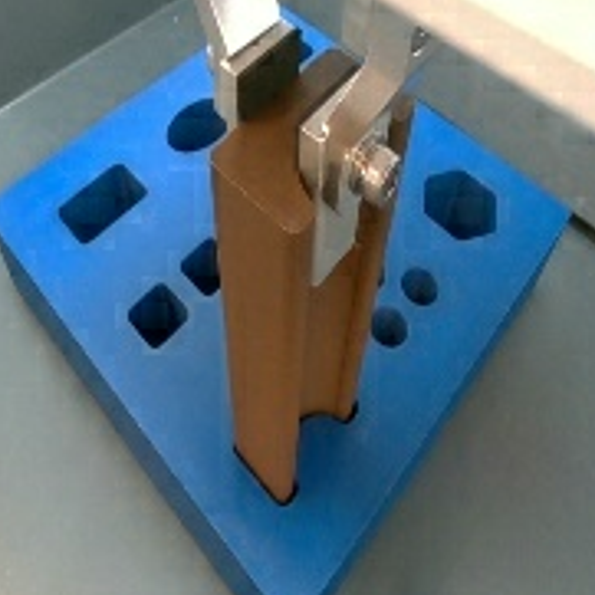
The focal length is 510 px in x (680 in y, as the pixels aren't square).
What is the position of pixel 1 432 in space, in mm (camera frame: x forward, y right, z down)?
(258, -156, 53)

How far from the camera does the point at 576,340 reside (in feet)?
1.025

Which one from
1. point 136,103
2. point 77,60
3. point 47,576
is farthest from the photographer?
point 77,60

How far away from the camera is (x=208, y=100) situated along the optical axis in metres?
0.320

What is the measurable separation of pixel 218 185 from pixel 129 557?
16.7 centimetres

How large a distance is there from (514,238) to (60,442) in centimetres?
25.2

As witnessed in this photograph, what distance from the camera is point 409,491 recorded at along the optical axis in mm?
259

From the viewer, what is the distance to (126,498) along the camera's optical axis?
246 millimetres

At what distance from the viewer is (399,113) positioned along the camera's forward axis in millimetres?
132

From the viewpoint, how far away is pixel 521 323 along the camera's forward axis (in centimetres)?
31.5

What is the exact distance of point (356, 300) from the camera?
17.0 centimetres

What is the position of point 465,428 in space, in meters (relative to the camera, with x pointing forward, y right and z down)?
(0.278, 0.089, 0.053)

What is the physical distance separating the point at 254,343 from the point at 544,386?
21.2 centimetres

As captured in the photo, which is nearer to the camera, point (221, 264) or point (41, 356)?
point (221, 264)

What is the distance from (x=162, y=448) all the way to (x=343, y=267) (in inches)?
4.01

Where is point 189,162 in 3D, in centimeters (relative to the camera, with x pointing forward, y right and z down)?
(29.0, -6.2, -5.7)

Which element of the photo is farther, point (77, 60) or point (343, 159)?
point (77, 60)

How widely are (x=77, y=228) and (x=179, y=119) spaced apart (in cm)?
7.9

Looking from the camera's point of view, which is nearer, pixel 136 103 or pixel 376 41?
pixel 376 41

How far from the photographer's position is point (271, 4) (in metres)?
0.129

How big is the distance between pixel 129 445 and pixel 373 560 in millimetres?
126

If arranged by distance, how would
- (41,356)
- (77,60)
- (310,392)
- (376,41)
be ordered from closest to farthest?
(376,41) → (310,392) → (41,356) → (77,60)

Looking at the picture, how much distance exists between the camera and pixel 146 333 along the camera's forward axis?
0.257 metres
